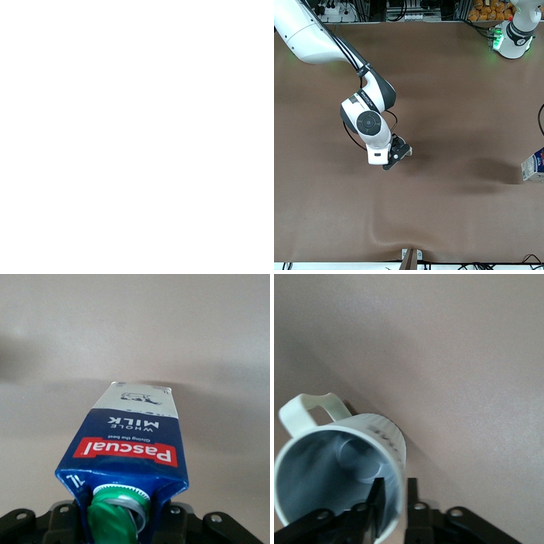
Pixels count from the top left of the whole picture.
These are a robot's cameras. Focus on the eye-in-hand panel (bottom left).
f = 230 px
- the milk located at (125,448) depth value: 5 inches.
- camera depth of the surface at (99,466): 5 inches.
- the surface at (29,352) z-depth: 15 inches.
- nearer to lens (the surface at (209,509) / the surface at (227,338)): The surface at (227,338).
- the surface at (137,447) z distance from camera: 5 inches.
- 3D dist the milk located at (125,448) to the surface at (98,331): 11 inches.
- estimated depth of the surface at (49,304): 15 inches.
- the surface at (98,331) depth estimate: 15 inches.
